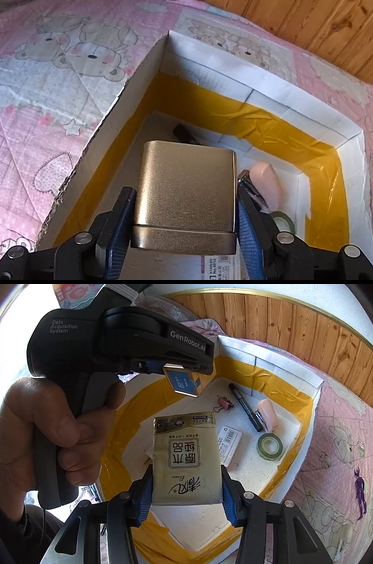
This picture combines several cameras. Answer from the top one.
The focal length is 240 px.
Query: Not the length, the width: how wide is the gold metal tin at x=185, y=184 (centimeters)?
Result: around 4.7 cm
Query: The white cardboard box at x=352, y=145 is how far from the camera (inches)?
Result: around 8.1 in
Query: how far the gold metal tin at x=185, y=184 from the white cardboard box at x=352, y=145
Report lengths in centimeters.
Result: around 20.6 cm
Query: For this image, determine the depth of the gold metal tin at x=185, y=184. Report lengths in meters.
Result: around 0.107 m
